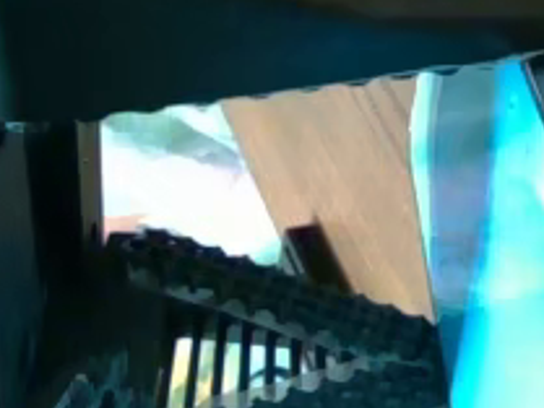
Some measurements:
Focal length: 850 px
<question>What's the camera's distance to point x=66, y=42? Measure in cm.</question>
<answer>8.8 cm</answer>
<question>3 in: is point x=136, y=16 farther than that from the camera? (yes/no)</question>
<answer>Yes</answer>
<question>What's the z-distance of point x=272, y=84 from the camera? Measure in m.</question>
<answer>0.101 m</answer>
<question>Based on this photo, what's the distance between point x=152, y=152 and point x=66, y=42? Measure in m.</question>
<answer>0.886 m</answer>
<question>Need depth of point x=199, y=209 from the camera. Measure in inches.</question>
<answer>41.2 in</answer>
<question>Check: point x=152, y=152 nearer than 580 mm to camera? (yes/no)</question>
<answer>No</answer>
